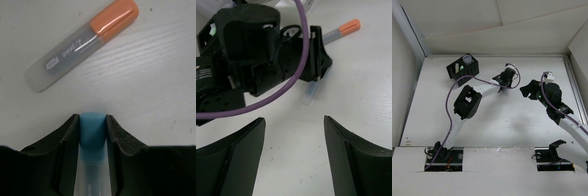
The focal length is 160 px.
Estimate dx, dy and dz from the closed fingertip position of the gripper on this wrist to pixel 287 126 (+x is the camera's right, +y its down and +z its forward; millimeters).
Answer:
(-15, 47, 242)

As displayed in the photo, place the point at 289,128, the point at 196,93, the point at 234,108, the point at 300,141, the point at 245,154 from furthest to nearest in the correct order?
the point at 289,128
the point at 300,141
the point at 234,108
the point at 196,93
the point at 245,154

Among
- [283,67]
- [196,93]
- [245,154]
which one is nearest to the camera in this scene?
[245,154]

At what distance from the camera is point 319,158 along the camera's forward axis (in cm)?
32.7

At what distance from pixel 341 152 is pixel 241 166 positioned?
5.6 cm

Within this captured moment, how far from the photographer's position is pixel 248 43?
187 mm

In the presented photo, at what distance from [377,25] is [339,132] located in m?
0.337

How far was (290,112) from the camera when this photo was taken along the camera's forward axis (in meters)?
0.399

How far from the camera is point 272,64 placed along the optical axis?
0.735 feet

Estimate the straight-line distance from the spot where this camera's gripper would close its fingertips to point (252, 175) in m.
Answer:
0.059

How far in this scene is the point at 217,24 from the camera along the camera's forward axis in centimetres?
17.4

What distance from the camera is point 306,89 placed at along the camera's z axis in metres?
0.384

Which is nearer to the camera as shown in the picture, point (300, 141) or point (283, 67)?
point (283, 67)

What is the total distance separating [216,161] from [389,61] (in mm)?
339

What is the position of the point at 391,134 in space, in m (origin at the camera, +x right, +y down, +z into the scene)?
(0.169, 0.063, 0.271)

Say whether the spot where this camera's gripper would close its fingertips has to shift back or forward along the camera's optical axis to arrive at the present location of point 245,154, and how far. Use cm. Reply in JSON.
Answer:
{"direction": "back", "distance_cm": 5.4}

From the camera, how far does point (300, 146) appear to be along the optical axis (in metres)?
0.357

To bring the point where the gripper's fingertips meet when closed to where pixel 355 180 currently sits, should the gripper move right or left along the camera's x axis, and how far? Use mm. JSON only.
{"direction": "right", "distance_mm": 25}

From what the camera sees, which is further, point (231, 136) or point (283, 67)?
point (283, 67)

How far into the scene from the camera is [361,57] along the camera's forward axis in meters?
0.339

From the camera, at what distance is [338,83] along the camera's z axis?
352 millimetres

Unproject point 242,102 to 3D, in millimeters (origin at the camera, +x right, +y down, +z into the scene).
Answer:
(-70, 6, 222)

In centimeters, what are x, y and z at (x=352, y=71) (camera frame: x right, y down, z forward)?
(12.7, -5.7, 34.2)

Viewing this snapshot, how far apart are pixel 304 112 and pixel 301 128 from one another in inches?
1.39

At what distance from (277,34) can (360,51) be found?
22.5cm

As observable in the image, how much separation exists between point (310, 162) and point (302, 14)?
274 millimetres

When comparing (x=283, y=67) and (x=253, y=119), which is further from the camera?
(x=253, y=119)
